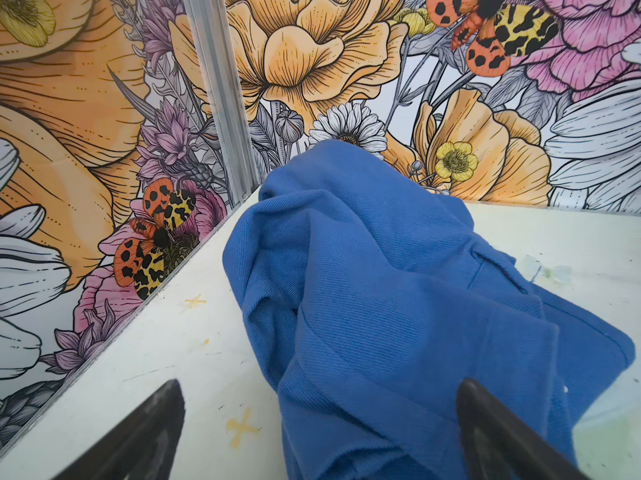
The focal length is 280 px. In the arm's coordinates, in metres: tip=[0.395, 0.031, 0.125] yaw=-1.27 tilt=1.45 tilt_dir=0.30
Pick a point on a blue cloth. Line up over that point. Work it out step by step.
Blue cloth: at (387, 306)
Spot straight below the gripper: (322, 435)
Gap right in the picture ≈ 0.035 m
Gap up in the picture ≈ 0.053 m
Picture right, in the arm's axes = (cos(yaw), sin(yaw)) = (cos(-1.27), sin(-1.27)) = (0.296, -0.955)
Picture up, in the arm's axes = (-sin(yaw), cos(yaw)) = (0.955, 0.296)
Move = gap right × picture right + gap up × picture up = 0.035 × (0.296, -0.955) + 0.053 × (0.955, 0.296) = (0.061, -0.018) m
Target = tip + move = (0.395, 0.031) + (0.061, -0.018) = (0.456, 0.013) m
Distance to move = √(0.061² + (-0.018)²) = 0.064 m
Lined up to begin with (within 0.02 m)? 0.064 ≥ 0.02, so no
